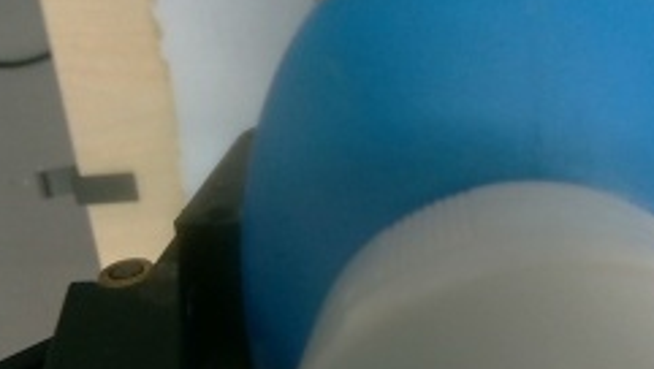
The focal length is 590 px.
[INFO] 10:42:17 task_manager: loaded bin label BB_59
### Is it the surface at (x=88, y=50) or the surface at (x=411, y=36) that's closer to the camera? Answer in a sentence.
Between the surface at (x=88, y=50) and the surface at (x=411, y=36), the one more in the foreground is the surface at (x=411, y=36).

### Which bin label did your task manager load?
The task manager loaded bin label BB_59.

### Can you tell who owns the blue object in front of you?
No, I can't tell who owns it from the photo.

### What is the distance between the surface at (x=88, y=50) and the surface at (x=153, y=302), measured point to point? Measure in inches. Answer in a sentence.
The estimated distance from the surface at (x=153, y=302) to the surface at (x=88, y=50) is 14.7 in.

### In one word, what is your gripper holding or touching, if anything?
Bottle

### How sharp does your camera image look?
Soft and a bit blurry

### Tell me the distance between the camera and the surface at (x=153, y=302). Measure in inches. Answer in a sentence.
The distance between the lens and the surface at (x=153, y=302) is 3.4 in.

